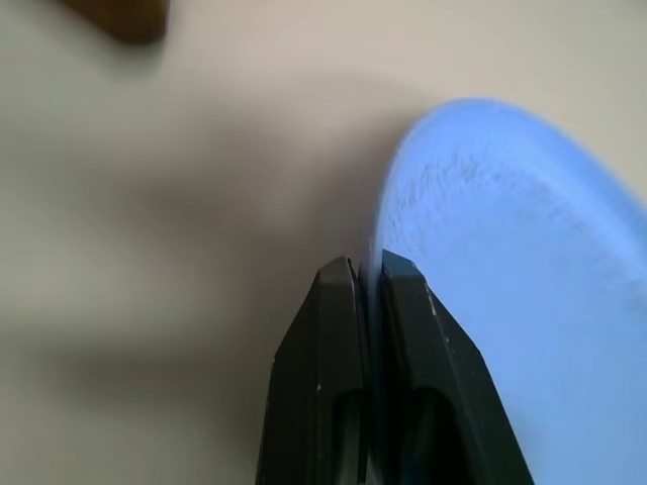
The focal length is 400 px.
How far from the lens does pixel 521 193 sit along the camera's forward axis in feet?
0.54

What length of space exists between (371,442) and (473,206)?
0.10 m

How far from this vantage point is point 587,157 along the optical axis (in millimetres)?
185

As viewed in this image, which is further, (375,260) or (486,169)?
(486,169)

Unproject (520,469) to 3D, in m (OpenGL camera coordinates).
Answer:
(0.028, -0.032, -0.055)

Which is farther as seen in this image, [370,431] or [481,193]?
[481,193]

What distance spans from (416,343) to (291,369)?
2.1 cm

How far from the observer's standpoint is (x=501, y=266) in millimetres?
146

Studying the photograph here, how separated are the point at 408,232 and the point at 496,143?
0.07m

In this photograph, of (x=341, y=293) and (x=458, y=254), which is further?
(x=458, y=254)

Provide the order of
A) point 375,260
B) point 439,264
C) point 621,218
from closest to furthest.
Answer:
point 375,260 < point 439,264 < point 621,218

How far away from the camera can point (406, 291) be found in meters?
0.07

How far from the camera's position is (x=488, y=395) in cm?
6.1

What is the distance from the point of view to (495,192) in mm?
157

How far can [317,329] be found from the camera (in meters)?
0.07

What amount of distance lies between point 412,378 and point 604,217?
0.584ft

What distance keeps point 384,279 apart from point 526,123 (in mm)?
132

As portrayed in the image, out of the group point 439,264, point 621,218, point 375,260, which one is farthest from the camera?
point 621,218

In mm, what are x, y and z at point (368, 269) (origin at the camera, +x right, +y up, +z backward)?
(10, -5, -83)

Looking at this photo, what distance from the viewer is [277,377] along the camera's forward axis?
0.06 m

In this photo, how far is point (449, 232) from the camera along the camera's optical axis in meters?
0.14

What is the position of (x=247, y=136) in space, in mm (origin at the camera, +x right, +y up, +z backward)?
(-24, 35, -132)

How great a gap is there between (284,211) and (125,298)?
53 mm
